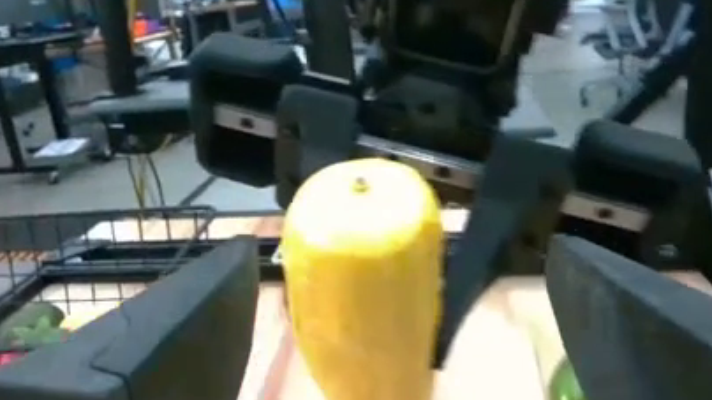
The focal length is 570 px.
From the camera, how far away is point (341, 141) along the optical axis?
0.639 ft

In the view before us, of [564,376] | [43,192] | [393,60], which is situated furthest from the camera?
[43,192]

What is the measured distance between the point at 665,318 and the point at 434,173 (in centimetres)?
14.5

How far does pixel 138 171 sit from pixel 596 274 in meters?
1.19

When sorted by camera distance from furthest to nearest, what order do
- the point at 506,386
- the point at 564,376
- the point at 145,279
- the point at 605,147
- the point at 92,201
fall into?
the point at 92,201 → the point at 145,279 → the point at 506,386 → the point at 564,376 → the point at 605,147

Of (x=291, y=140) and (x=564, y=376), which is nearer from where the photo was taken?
(x=291, y=140)

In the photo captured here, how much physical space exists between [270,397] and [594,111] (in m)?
3.92

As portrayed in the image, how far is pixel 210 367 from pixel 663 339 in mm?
61

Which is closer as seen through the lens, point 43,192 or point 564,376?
point 564,376

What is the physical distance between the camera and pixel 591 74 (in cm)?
477.6

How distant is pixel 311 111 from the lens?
197 mm

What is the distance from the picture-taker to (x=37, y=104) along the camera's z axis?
459.6cm

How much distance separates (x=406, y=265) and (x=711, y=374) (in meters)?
0.07

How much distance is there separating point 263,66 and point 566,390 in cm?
31.5

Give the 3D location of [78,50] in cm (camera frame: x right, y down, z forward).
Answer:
(-195.3, -105.4, 392.3)

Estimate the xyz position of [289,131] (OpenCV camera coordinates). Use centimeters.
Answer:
(-2.4, -2.5, 20.5)

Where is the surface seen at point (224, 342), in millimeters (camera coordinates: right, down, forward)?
(-20, 21, 88)

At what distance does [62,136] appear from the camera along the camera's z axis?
14.800ft

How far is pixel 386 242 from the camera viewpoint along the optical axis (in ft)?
0.42

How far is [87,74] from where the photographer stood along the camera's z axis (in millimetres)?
4849

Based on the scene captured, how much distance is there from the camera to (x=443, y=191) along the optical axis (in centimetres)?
22.2

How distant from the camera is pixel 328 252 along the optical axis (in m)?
0.13

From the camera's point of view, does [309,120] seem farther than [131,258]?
No
